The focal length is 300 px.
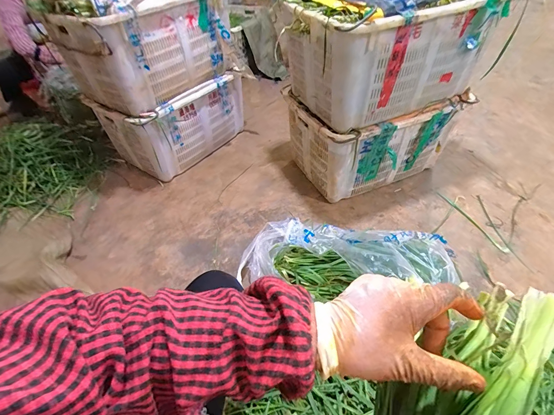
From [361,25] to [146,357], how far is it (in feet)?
2.824

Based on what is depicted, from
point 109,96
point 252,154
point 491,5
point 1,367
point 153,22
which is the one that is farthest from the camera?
point 252,154

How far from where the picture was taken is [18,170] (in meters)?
1.468

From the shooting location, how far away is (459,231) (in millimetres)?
1206

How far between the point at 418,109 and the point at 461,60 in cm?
19.9

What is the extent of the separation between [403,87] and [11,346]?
3.681 feet

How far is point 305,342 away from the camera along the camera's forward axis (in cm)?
22.4

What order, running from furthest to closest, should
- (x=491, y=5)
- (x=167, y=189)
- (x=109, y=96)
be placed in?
(x=167, y=189)
(x=109, y=96)
(x=491, y=5)

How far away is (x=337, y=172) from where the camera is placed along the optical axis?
1.163 m

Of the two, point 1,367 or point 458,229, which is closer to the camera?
point 1,367

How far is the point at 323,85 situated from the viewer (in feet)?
3.274

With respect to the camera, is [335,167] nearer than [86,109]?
Yes

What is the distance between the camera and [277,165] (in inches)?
60.87

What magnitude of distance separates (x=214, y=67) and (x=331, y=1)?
638 millimetres

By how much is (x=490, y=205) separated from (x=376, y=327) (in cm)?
136.9

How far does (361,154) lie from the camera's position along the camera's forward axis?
1.147 meters

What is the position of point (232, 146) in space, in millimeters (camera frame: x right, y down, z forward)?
(-250, -342, 1668)

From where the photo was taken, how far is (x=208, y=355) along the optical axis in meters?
0.254

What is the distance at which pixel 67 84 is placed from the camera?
5.138 ft

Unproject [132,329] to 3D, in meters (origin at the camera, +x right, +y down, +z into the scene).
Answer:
(-0.125, 0.106, 0.257)

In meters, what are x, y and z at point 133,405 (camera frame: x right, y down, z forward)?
(-0.116, 0.159, 0.239)

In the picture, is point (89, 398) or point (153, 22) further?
point (153, 22)

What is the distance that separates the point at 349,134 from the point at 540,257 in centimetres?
85.6
